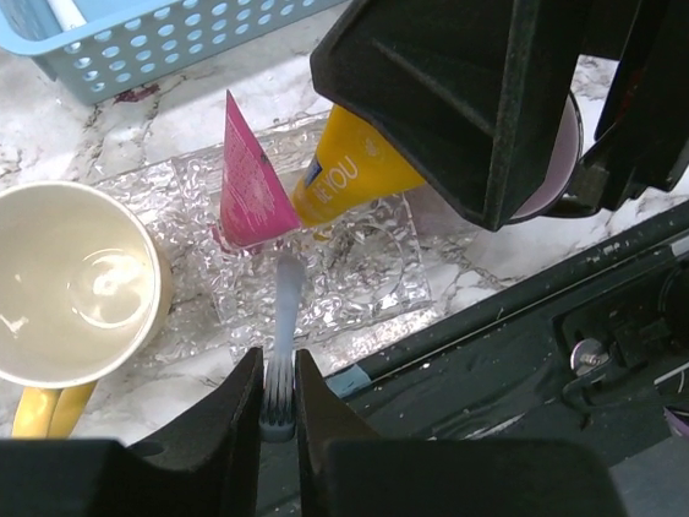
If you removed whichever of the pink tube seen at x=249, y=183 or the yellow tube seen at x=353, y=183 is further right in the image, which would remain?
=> the pink tube
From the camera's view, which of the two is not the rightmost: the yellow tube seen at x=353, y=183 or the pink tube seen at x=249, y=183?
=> the pink tube
